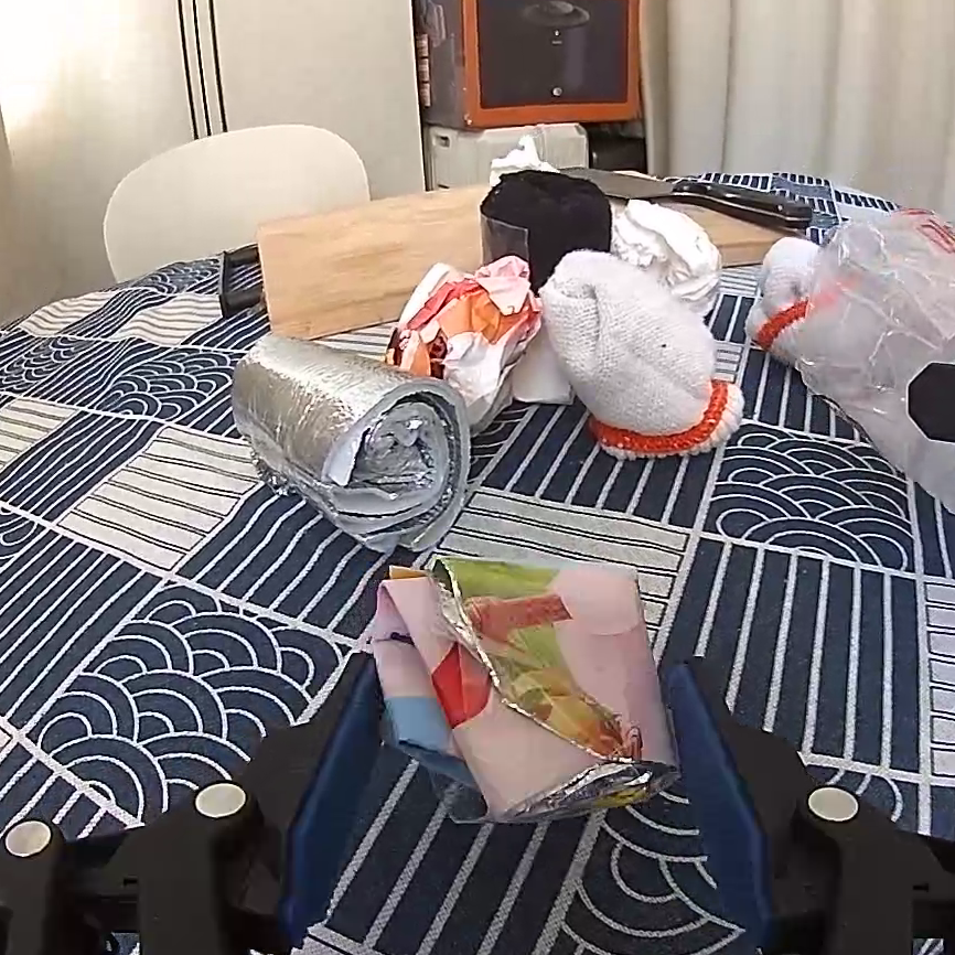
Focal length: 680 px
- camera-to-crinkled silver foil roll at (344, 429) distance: 165 mm
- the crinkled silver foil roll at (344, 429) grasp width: 43 mm
